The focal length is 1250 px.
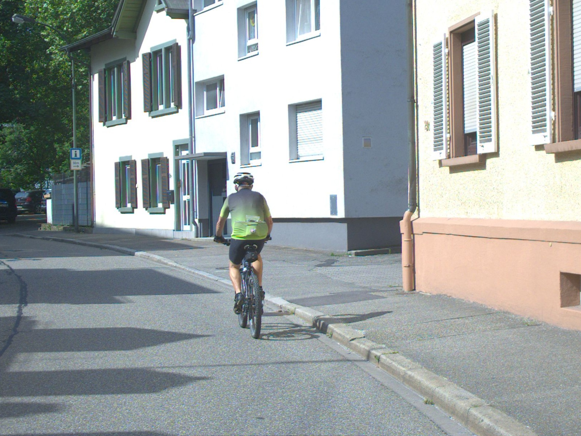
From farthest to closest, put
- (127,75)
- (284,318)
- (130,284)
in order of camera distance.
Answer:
(127,75) → (130,284) → (284,318)

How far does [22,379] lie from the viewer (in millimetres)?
10463

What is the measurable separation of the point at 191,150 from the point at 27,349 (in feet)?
82.9

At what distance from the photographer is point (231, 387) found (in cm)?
1002

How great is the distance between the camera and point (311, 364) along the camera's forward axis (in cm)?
1135

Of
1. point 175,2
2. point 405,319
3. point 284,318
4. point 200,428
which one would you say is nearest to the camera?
point 200,428

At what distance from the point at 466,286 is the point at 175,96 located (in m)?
24.2

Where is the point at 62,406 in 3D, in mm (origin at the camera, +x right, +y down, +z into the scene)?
(-1648, 1350, 8990)

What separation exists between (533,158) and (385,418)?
15.9 ft

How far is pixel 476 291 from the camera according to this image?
567 inches

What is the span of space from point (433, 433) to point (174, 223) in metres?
30.7

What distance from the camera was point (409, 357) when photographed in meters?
11.0

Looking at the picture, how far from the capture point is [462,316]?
13483mm

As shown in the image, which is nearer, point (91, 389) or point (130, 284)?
point (91, 389)

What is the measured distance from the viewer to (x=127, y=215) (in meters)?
42.6

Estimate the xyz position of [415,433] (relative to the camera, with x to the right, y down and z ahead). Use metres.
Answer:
(0.81, 1.39, 8.10)

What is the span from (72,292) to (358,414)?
36.9ft

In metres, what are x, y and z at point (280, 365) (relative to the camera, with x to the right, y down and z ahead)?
(-0.09, 1.33, 11.31)

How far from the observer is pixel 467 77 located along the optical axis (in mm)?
15111

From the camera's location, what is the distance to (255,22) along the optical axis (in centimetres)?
3294

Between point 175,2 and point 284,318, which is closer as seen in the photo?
point 284,318

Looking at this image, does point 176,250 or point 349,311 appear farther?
point 176,250

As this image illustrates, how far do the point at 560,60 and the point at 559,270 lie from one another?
1.97 meters
